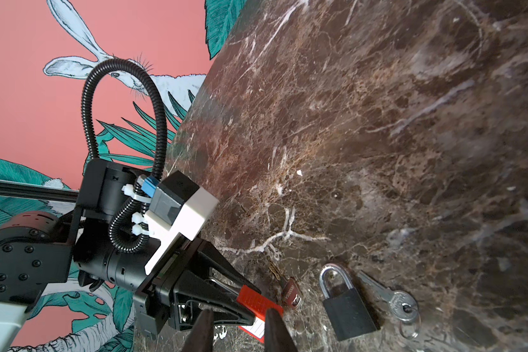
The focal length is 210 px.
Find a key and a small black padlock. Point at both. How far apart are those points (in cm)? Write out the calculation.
Key: at (401, 302), depth ≈ 14.1 cm
Small black padlock: at (352, 322), depth ≈ 15.4 cm
Difference in the image plane ≈ 3.2 cm
Depth difference = 15.4 - 14.1 = 1.3 cm
Distance = √(difference in the image plane² + depth difference²) = √(3.2² + 1.3²) = 3.5 cm
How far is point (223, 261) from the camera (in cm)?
22.7
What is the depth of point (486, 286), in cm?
11.4
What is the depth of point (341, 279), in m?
0.177
